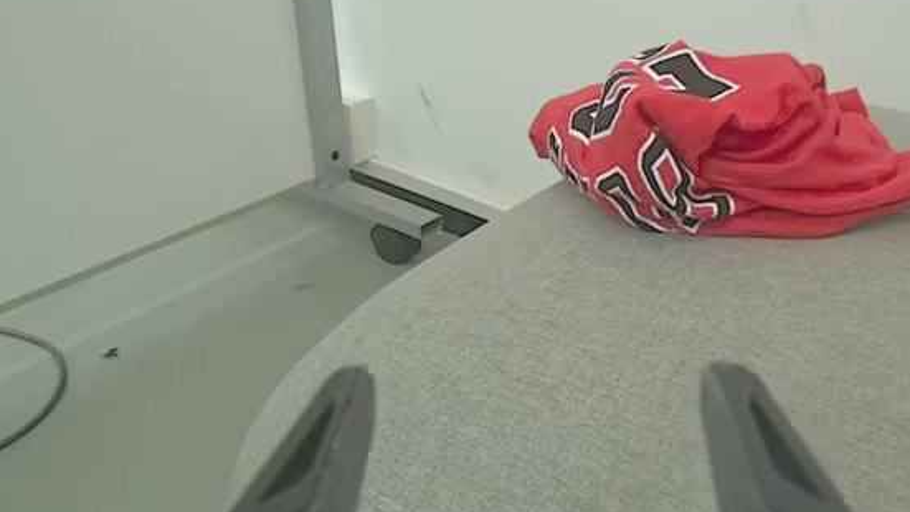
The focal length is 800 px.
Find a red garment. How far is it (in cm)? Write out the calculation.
Position in the image: (714, 146)
Opposite edges: (775, 235), (788, 55)
Size in the image = sqrt((788 - 775)^2 + (235 - 55)^2) = 180 px
Physical size ≈ 8.4 cm
Depth = focal length * physical size / size in the image = 800 * 8.4 / 180 = 37.3 cm
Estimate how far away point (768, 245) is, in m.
0.372
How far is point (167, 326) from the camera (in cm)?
92.2
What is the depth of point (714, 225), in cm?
37.9
